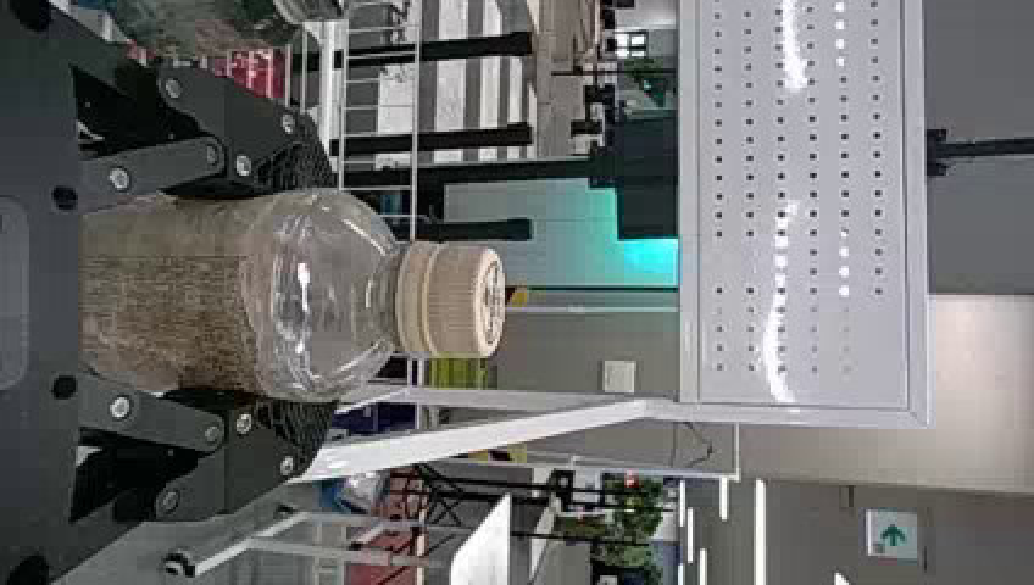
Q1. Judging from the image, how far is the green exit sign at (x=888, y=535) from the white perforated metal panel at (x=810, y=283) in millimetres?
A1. 2840mm.

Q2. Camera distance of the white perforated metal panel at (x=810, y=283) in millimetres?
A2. 430mm.

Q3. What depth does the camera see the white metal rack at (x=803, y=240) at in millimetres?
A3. 433mm.

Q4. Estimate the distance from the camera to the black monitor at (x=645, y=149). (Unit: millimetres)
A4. 1383mm.

